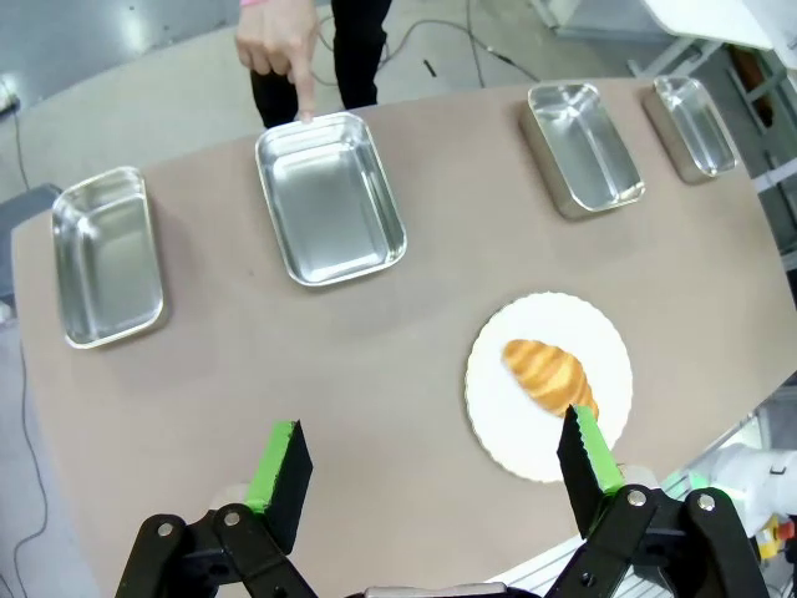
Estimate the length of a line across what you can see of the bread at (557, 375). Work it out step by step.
Real size ≈ 6.9 cm
Edges: (533, 399), (575, 358)
Size in pixels = √((575 − 533)² + (399 − 358)²) = 59 px
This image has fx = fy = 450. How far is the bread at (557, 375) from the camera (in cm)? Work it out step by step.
Distance from the camera = focal length × real size / size in pixels = 450 × 6.9 / 59 = 52.6 cm
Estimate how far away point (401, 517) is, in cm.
47.4
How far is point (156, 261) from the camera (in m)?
0.46
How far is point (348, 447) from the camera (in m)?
0.49
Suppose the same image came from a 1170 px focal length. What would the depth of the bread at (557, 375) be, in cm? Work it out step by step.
Distance from the camera = focal length × real size / size in pixels = 1170 × 6.9 / 59 = 136.8 cm
